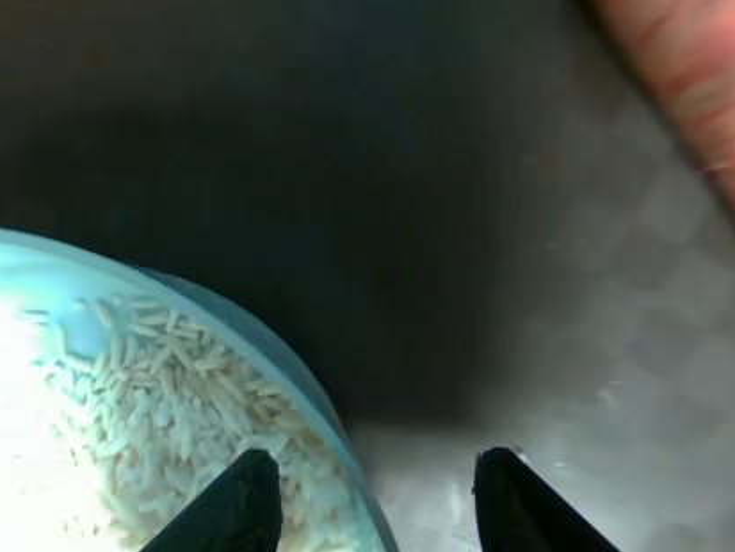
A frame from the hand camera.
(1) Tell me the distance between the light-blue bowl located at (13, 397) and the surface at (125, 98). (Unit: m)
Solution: 0.062
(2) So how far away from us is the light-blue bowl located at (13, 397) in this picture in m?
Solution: 0.112
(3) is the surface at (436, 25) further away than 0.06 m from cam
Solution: Yes.
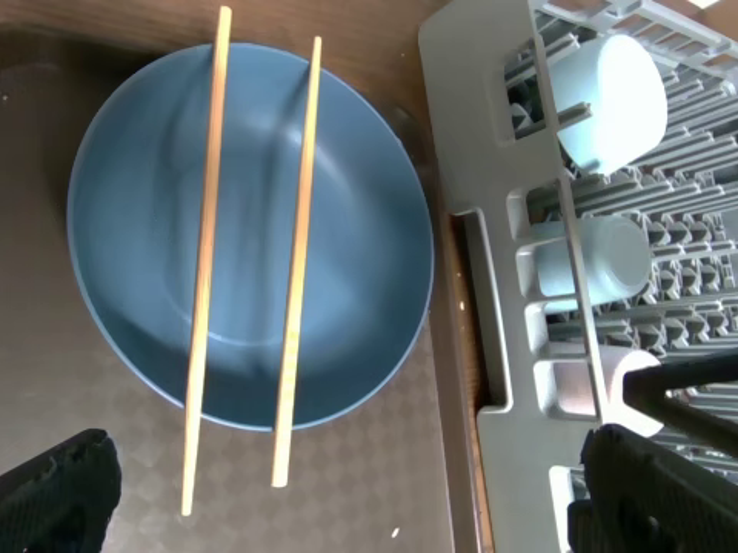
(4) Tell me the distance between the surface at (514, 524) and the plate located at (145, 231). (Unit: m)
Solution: 0.319
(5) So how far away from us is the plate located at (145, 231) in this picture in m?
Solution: 0.259
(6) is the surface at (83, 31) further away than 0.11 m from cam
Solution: Yes.
